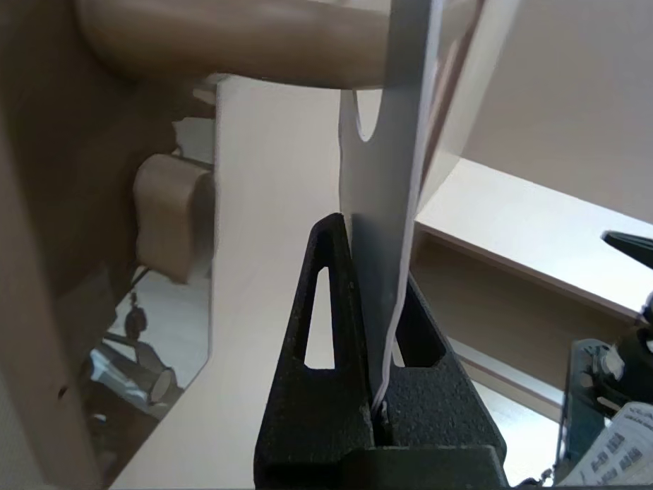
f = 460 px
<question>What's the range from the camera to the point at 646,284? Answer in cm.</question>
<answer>Depth: 117.8 cm.</answer>
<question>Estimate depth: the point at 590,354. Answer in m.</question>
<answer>Maybe 0.699 m.</answer>
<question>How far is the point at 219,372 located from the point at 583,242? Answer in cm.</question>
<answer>I get 122.7 cm.</answer>
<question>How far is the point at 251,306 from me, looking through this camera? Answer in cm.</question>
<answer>39.1 cm from the camera.</answer>
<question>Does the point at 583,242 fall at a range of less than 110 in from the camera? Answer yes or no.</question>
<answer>Yes.</answer>
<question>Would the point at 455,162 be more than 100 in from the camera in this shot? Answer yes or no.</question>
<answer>No.</answer>
